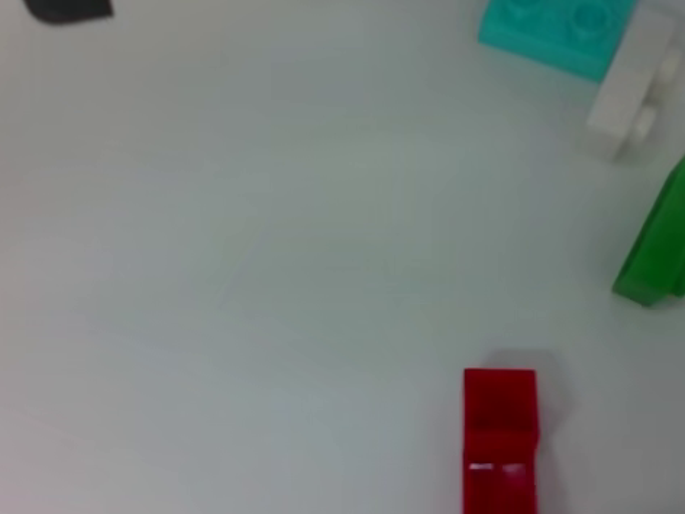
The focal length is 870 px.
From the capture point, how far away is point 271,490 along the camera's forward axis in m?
0.193

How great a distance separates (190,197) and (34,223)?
0.038 m

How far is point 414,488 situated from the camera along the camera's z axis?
19.0cm

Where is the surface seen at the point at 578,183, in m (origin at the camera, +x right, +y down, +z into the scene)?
(0.056, -0.017, 0.206)

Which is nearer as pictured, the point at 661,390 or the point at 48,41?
the point at 661,390

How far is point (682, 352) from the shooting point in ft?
0.634

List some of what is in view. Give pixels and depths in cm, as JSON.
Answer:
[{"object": "green block", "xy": [674, 228], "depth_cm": 18.8}, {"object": "long red block", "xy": [500, 490], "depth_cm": 17.9}]

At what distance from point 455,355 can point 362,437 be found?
0.028m

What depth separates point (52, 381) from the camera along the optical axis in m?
0.204

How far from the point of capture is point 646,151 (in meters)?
0.207

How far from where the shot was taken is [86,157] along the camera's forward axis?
0.716 feet

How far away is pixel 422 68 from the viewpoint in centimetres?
21.7

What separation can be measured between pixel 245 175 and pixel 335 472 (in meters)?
0.074

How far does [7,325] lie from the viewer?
0.684 feet

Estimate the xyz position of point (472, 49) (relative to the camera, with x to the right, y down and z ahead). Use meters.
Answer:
(0.032, -0.051, 0.217)
